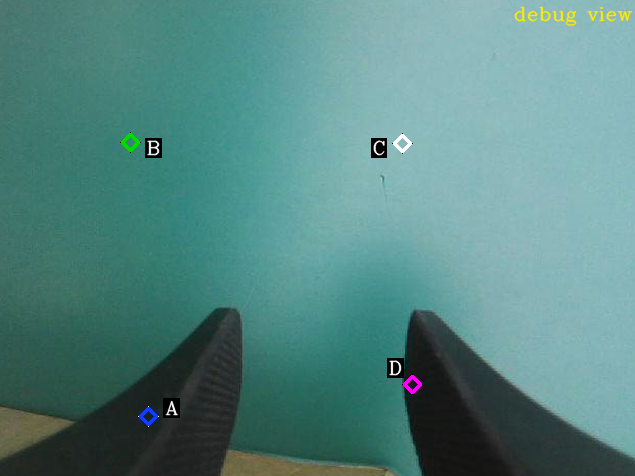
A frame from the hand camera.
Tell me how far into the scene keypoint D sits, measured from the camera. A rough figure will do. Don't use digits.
one hundred fourteen millimetres

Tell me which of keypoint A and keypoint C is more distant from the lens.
keypoint C

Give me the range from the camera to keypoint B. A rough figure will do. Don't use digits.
three hundred three millimetres

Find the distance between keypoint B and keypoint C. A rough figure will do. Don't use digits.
one hundred sixty millimetres

